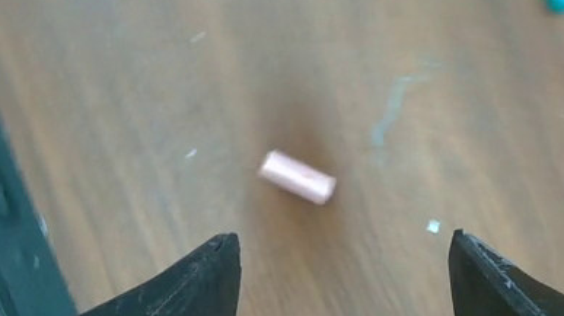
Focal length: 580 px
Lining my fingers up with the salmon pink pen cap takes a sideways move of 2.5 cm left.
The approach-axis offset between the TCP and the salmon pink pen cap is 7.5 cm.
